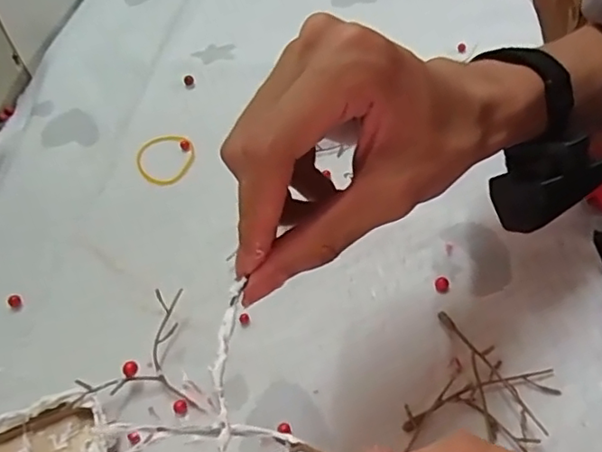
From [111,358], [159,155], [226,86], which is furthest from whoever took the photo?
[226,86]

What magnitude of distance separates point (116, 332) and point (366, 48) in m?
0.250

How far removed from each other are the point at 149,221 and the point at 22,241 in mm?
91

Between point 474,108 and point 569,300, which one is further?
point 569,300

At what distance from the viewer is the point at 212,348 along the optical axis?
0.347m

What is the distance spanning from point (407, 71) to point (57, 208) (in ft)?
1.043

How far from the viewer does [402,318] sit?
1.121 feet

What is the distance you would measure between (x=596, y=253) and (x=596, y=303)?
3.8cm

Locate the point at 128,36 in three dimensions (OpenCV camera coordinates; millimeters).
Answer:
(-167, -185, 573)

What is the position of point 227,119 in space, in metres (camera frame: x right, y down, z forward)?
(-0.058, -0.085, 0.467)

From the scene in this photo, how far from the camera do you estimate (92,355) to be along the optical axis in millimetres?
356

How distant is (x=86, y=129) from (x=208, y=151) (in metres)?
0.108

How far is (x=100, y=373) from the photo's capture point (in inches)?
13.78

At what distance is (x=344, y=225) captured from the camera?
0.674ft

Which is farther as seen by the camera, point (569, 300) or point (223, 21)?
point (223, 21)

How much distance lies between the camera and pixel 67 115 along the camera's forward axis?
0.493 m

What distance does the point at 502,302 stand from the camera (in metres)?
0.340

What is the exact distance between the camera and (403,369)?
324mm

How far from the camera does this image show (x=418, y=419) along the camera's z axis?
30.2 centimetres

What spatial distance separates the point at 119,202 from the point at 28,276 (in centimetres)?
7.5

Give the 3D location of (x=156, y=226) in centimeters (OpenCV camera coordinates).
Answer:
(-9.8, -0.1, 40.9)

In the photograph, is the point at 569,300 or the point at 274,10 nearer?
the point at 569,300

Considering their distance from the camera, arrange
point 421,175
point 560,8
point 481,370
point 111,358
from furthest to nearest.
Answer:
point 560,8, point 111,358, point 481,370, point 421,175
